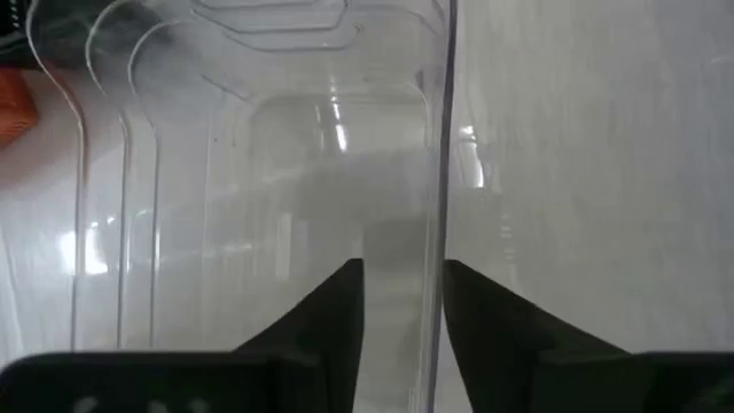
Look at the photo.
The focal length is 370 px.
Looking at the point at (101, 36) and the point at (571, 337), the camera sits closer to the point at (571, 337).
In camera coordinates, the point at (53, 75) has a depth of 330 mm.
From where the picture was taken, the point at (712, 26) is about 238 mm away.
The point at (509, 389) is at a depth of 66 mm.
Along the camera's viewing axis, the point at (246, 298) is 299 mm out.
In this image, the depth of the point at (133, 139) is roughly 320 mm.
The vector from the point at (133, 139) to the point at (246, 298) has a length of 171 mm.
